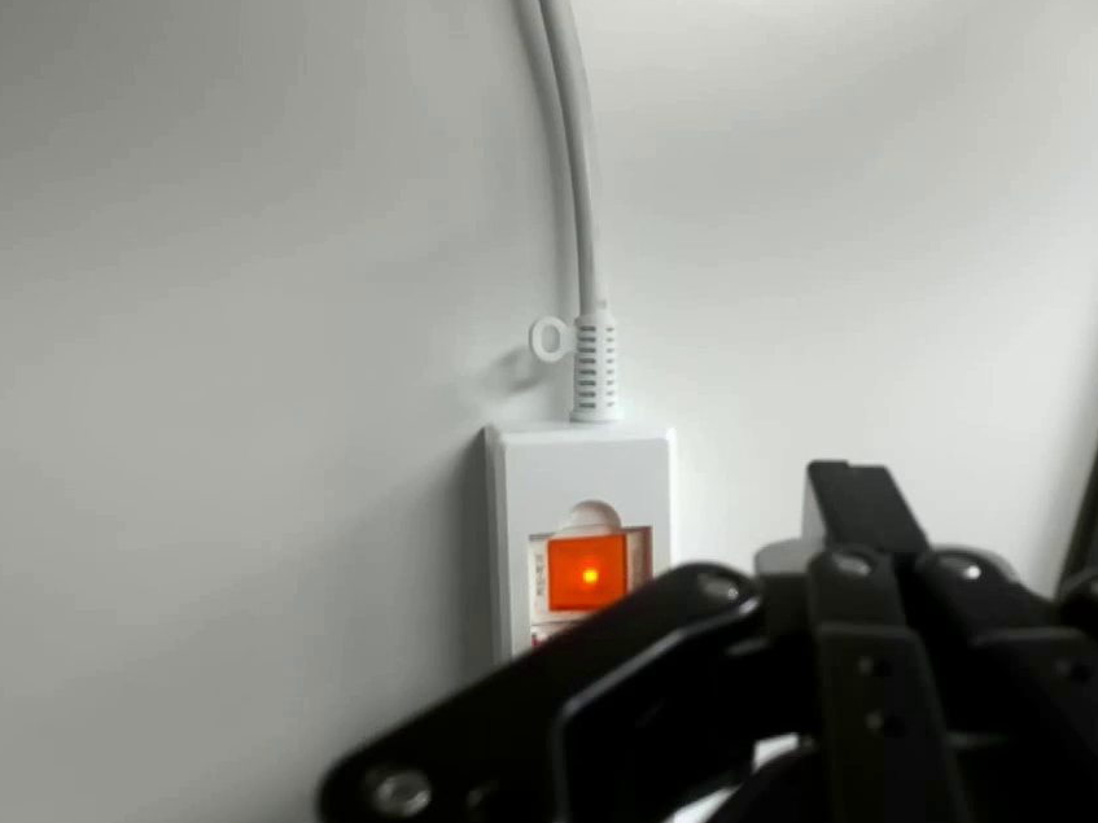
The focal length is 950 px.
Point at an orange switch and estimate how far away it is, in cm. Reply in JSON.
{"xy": [587, 557], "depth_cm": 25.7}
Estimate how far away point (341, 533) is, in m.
0.269
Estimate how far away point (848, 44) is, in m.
0.293
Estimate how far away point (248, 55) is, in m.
0.247
